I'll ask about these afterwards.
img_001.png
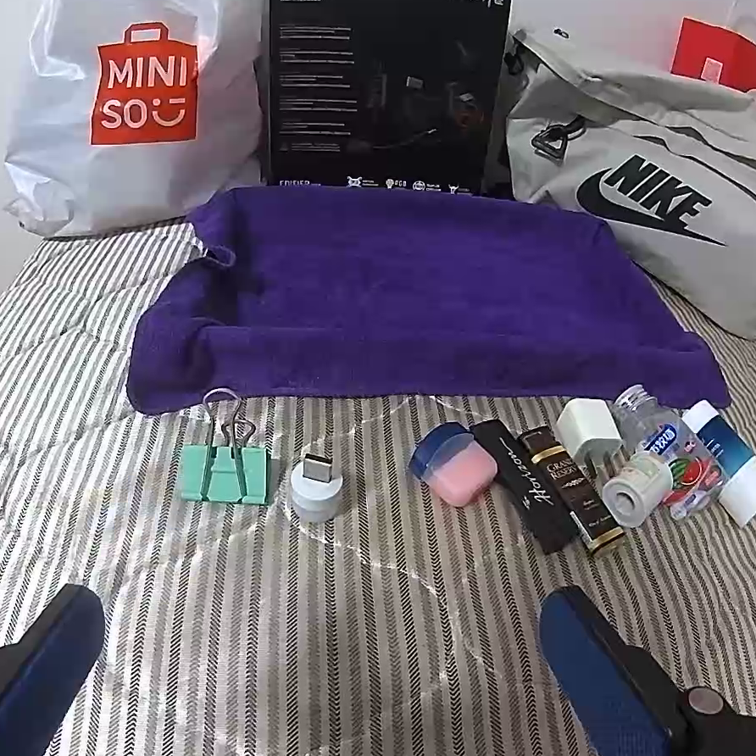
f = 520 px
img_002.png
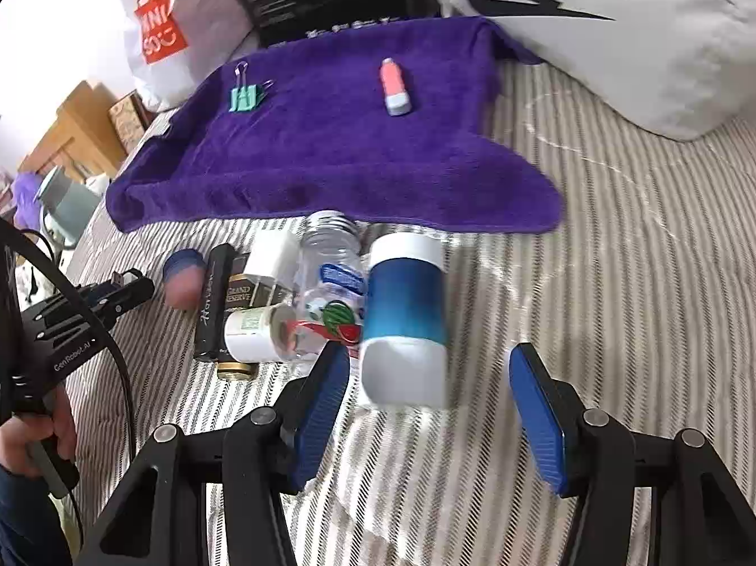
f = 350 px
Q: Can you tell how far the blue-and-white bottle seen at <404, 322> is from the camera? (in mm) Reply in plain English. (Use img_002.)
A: Its depth is about 132mm.
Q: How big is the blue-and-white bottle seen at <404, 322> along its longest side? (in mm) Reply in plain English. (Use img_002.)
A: 74mm end to end.
